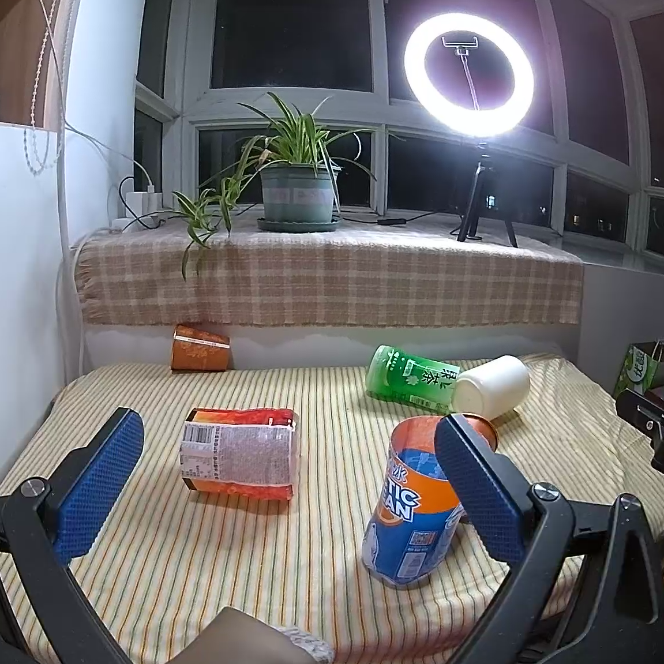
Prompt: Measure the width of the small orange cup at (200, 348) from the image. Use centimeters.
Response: 8.6cm

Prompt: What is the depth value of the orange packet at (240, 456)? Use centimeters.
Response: 26.5cm

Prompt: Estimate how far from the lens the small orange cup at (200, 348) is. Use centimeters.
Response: 50.4cm

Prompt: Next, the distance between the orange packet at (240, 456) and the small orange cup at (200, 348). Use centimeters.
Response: 26.2cm

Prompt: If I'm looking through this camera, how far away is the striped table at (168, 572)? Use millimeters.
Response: 210mm

